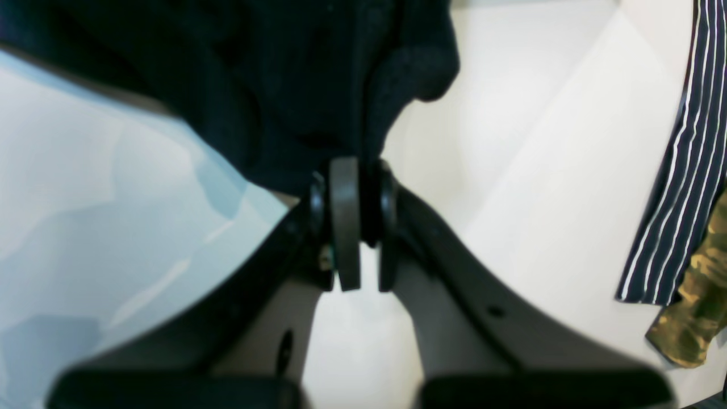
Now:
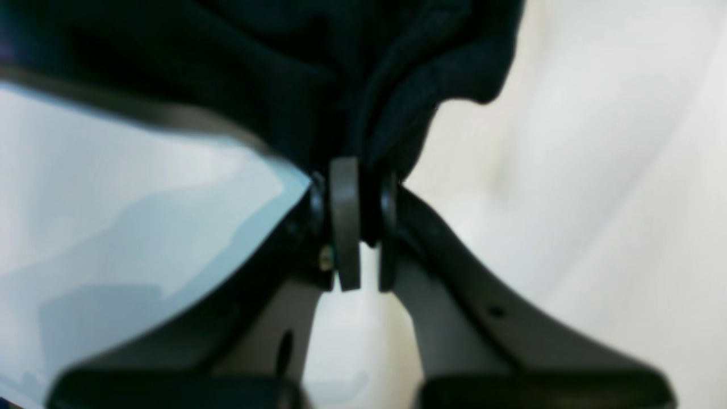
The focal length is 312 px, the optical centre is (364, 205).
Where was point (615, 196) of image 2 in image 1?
[484, 204]
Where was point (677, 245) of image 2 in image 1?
[541, 243]
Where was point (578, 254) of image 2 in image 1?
hidden
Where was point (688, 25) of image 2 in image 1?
[534, 64]
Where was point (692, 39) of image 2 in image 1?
[538, 75]
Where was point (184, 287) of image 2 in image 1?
[80, 297]
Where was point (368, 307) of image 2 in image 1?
hidden
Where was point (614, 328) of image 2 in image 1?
hidden
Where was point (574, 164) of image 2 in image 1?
[445, 178]
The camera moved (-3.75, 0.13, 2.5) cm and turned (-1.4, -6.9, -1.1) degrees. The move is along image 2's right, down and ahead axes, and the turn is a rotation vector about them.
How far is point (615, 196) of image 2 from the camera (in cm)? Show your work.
Same point in image 1: (484, 204)
Lens distortion: small
Without the rotation = (484, 204) rotated by (1.4, 6.9, 1.1) degrees = (530, 199)
Disparity in x = 530 - 615 = -85 px
Pixels from centre = 530 - 364 = 166 px
Depth = (focal length * move right - pixels from centre * move ahead) / disparity = (312 * (-3.75) - 166 * 2.5) / (-85) = (-1170 - 415) / (-85) = -1585 / (-85) = 18.6 cm
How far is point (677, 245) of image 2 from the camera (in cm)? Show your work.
Same point in image 1: (541, 243)
Lens distortion: small
Without the rotation = (541, 243) rotated by (1.4, 6.9, 1.1) degrees = (593, 242)
Disparity in x = 593 - 677 = -84 px
Pixels from centre = 593 - 364 = 229 px
Depth = (focal length * move right - pixels from centre * move ahead) / disparity = (312 * (-3.75) - 229 * 2.5) / (-84) = (-1170 - 572.5) / (-84) = -1742.5 / (-84) = 20.7 cm
